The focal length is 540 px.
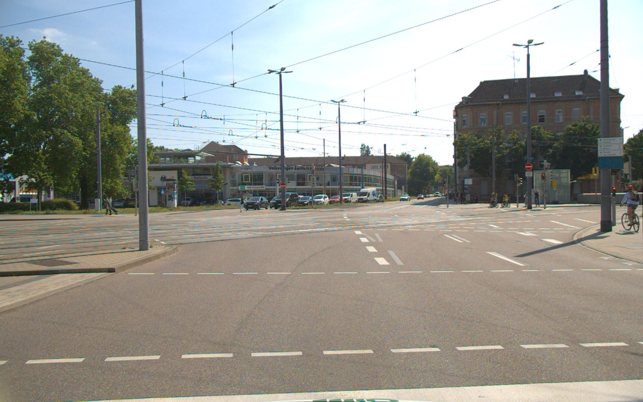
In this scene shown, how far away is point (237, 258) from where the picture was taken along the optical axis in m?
13.6

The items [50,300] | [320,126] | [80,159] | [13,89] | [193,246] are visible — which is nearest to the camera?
[50,300]

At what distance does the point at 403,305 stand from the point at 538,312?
183 cm

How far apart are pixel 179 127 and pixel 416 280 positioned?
22.9m

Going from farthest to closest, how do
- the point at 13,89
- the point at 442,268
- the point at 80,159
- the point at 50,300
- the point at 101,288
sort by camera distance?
the point at 80,159, the point at 13,89, the point at 442,268, the point at 101,288, the point at 50,300

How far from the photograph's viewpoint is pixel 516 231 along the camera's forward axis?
74.7 ft

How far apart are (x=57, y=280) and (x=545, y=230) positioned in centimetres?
1983

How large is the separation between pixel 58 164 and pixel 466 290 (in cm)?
7056

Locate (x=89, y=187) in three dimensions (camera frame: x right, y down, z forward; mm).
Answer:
(-33718, -1442, 76907)

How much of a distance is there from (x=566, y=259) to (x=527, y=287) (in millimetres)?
5127

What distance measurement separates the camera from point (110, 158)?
71.6 meters

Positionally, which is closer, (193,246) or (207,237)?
(193,246)

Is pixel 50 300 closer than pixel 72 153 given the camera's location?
Yes

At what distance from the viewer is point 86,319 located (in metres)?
6.74

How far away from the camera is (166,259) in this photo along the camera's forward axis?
1331 cm

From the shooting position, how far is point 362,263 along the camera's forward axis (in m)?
12.9

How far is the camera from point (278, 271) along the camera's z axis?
11.5 m

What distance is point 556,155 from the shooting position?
79.0 meters

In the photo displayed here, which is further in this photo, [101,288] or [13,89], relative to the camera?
[13,89]

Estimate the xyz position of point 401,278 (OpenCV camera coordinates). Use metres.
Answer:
(1.44, 1.49, 10.47)

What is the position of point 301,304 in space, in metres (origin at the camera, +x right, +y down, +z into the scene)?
(-0.37, 1.48, 7.89)

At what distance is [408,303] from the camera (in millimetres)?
7911

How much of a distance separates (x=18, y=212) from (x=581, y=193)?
6542cm
